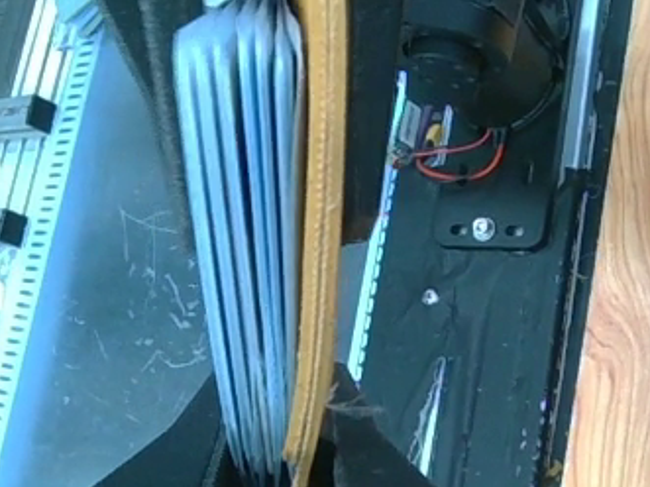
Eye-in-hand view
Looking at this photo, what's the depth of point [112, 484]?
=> 3.6 inches
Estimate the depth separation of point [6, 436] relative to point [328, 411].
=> 23.1 inches
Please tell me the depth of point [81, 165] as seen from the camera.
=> 29.2 inches
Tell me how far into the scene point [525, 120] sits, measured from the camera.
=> 19.0 inches
